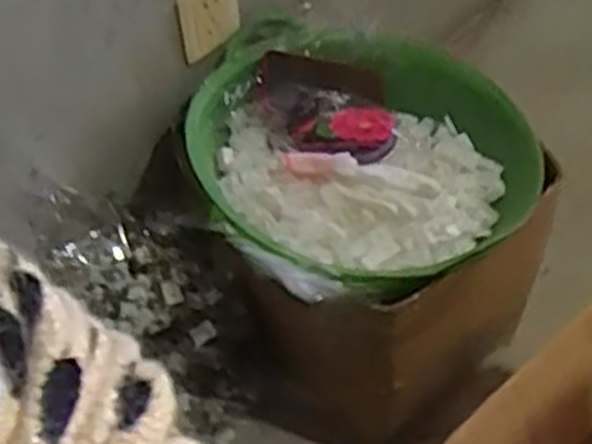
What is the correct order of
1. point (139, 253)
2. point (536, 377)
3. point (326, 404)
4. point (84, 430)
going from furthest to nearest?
1. point (326, 404)
2. point (139, 253)
3. point (536, 377)
4. point (84, 430)

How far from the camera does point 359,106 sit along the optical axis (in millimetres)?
1031

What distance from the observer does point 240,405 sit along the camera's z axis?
107.9 centimetres

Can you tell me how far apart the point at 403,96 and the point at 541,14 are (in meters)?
0.618

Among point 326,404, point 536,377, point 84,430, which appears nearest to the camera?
point 84,430

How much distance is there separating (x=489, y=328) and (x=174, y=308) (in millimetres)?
366

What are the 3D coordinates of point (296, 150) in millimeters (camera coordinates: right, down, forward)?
(0, -81, 1002)

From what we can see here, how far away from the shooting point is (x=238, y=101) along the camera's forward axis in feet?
3.362

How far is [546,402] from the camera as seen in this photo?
829 mm

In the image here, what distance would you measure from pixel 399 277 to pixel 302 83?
295 millimetres

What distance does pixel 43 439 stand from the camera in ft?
0.874

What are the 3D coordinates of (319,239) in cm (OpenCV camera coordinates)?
(2.5, 1.8, 91.0)

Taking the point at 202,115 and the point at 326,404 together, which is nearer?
the point at 202,115

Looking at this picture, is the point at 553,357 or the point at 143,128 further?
the point at 143,128

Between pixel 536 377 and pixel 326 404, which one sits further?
pixel 326 404

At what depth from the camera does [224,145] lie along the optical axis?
998 millimetres

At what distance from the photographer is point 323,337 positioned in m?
1.056

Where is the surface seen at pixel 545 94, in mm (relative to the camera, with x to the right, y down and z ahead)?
(446, -229, 1568)

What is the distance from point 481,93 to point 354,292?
0.340 m

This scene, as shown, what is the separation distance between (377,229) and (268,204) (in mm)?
123

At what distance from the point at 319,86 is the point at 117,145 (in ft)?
0.815

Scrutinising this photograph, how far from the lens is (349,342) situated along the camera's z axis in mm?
1049

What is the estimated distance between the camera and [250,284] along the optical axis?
103.6cm
